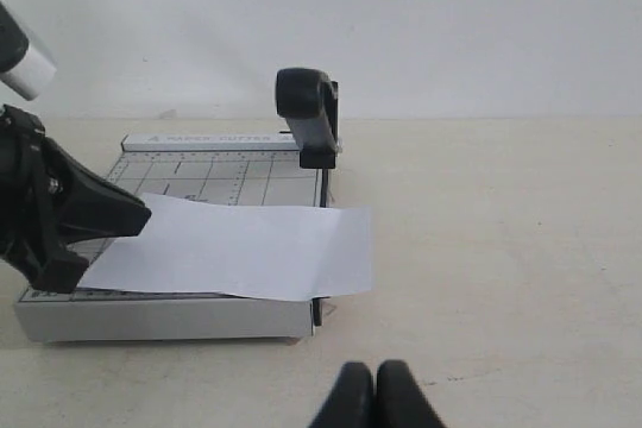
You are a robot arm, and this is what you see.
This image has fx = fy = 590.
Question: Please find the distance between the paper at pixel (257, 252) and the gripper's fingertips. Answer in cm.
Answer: From the end effector fingertips to the paper it is 28.9 centimetres.

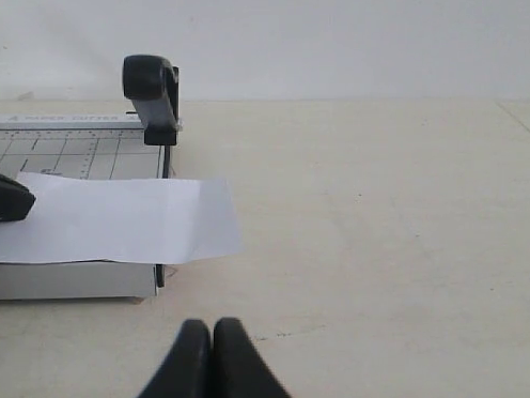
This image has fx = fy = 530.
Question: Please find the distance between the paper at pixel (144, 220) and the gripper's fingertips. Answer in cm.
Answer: From the end effector fingertips to the paper it is 28.2 centimetres.

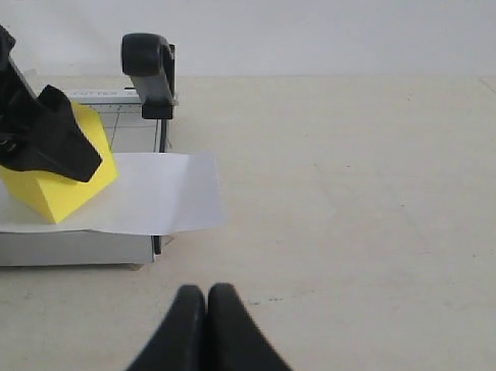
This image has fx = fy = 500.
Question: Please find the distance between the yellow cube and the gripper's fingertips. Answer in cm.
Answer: From the end effector fingertips to the yellow cube it is 25.6 centimetres.

